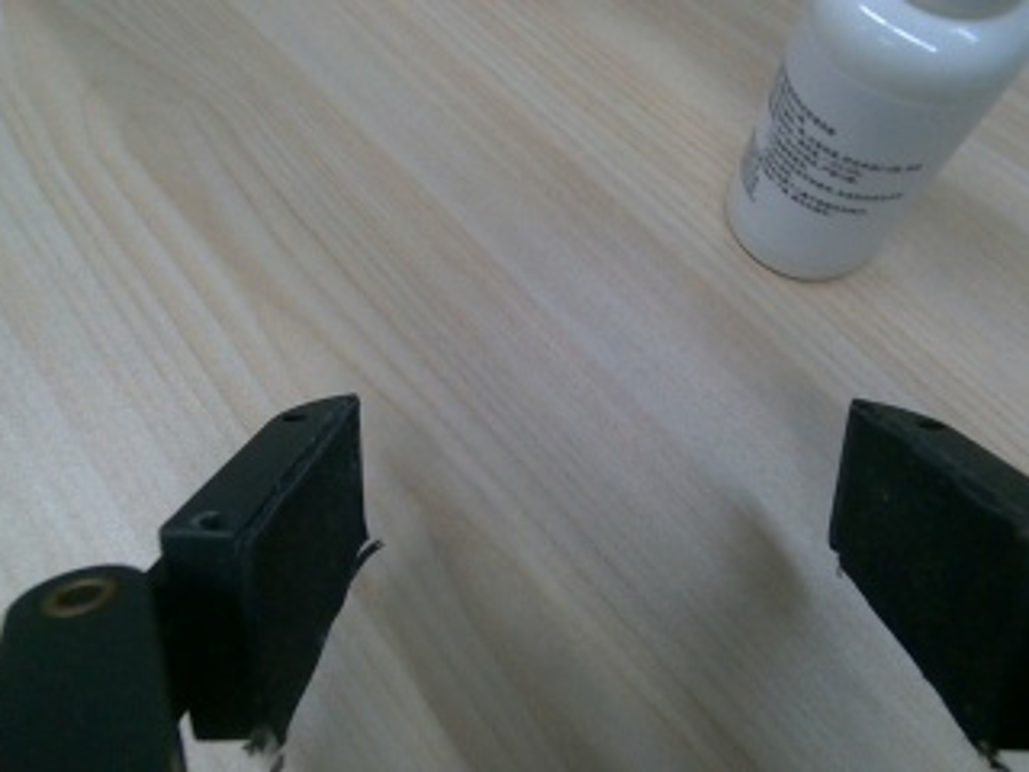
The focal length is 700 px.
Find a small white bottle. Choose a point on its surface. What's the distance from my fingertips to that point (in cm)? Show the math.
Where the fingertips would meet: at (584, 439), depth ≈ 11.2 cm
Small white bottle: at (898, 72), depth ≈ 9.1 cm
Ahead = object depth − fingertip depth = 9.1 − 11.2 = -2.1 cm
Right of the fingertips ≈ 4.0 cm
Down from the fingertips ≈ -5.0 cm
Straight-line distance = √(ahead² + right² + down²) = √((-2.1)² + 4.0² + (-5.0)²) = 6.7 cm
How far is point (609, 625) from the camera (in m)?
0.108
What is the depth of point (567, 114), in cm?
14.8
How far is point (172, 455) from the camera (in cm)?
11.7
